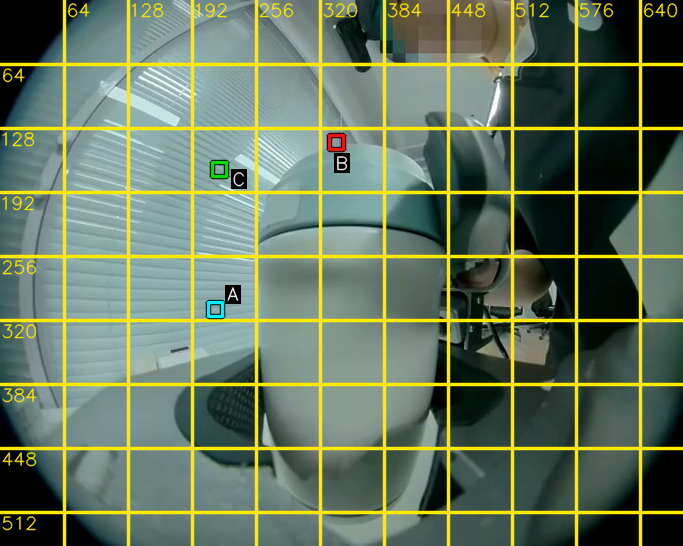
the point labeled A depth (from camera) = 33.6 centimetres
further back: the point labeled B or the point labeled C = the point labeled B
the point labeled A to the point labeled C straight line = 38.0 centimetres
